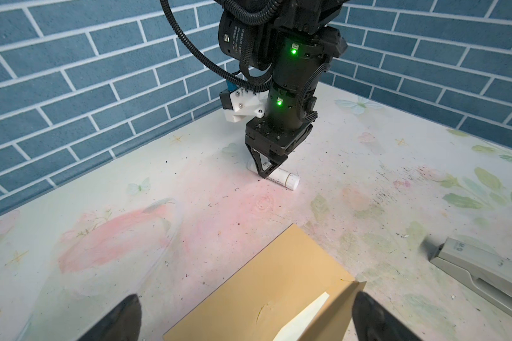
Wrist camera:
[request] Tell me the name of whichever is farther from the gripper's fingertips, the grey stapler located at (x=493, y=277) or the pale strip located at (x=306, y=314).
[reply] grey stapler
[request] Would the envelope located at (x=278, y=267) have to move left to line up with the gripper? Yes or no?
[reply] Yes
